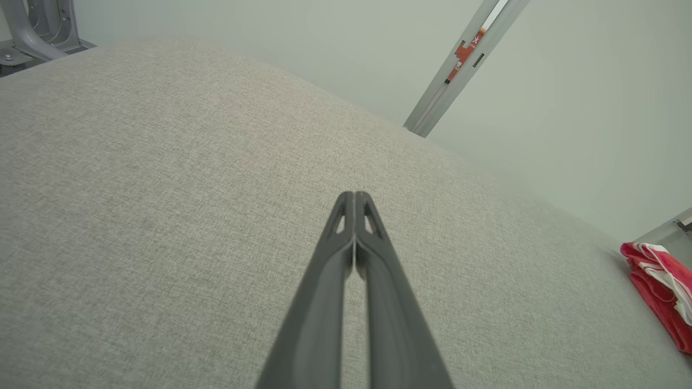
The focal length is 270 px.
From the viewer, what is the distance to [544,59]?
1.984 ft

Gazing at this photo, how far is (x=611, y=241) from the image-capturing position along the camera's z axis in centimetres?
51.4

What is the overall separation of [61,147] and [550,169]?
3.355 feet

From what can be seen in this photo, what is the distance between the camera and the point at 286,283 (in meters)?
0.183

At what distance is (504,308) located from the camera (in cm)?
24.5

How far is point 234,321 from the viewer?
0.517 feet

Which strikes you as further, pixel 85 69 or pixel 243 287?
pixel 85 69

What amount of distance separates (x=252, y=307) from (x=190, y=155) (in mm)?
138

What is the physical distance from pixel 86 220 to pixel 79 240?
1.4 centimetres

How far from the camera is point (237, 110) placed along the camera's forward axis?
0.288 m

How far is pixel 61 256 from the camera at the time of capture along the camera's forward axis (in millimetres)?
142

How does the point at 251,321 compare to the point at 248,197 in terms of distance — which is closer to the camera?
the point at 251,321

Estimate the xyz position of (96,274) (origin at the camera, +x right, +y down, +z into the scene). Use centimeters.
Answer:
(-14.2, 5.1, 14.4)

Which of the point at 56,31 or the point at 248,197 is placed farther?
the point at 56,31

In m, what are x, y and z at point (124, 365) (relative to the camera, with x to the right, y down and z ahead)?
(-0.111, 0.091, 0.125)

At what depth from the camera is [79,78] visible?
9.47 inches

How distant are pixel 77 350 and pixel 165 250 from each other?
6.3 cm

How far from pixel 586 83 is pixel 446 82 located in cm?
33.5

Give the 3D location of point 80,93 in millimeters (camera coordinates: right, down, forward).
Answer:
(-240, -83, 227)

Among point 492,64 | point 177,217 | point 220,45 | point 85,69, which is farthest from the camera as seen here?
point 492,64

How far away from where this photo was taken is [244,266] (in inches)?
7.06

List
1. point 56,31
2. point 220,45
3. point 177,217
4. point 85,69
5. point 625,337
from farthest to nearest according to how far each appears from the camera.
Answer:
1. point 56,31
2. point 220,45
3. point 625,337
4. point 85,69
5. point 177,217

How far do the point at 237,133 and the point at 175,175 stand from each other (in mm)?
77
